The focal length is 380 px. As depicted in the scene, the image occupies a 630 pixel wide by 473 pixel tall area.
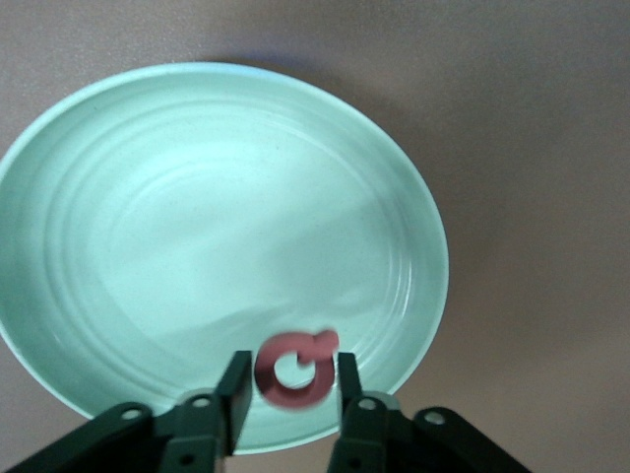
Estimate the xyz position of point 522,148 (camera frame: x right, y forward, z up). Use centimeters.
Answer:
(9.7, 17.9, 4.4)

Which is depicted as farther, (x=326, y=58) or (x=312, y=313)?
(x=312, y=313)

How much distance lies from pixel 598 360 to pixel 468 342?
0.312ft

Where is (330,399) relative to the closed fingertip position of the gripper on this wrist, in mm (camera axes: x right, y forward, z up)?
(17, 51, -28)

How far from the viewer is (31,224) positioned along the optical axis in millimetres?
163

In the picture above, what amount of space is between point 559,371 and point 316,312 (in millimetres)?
172

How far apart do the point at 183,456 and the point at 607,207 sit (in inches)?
8.80

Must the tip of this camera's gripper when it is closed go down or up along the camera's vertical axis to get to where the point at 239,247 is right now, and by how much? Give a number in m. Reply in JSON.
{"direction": "up", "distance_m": 0.059}

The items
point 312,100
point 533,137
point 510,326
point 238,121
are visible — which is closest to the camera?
point 312,100

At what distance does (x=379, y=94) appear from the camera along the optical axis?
0.163 meters

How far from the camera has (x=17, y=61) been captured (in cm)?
14.7

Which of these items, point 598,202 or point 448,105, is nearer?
point 448,105

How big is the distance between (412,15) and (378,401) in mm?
146

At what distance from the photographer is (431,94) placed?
0.542 feet

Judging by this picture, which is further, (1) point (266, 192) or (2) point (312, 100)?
(1) point (266, 192)

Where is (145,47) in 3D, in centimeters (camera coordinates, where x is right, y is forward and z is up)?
(-6.8, 14.8, 7.6)

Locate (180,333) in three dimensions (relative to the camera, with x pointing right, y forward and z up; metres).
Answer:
(-0.074, 0.204, -0.050)

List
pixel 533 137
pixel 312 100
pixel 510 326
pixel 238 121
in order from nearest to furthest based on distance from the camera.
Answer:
pixel 312 100 < pixel 238 121 < pixel 533 137 < pixel 510 326

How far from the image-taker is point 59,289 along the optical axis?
7.13 inches

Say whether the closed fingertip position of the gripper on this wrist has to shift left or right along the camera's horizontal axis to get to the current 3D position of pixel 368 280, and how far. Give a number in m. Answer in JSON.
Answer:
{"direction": "right", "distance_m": 0.036}

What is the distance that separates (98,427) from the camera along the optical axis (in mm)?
103

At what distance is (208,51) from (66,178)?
80mm

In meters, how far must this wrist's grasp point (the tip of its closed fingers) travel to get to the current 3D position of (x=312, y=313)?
0.046

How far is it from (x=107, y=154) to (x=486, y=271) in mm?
194

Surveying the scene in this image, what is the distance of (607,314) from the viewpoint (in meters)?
0.230

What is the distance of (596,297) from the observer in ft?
0.731

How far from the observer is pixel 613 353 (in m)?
0.245
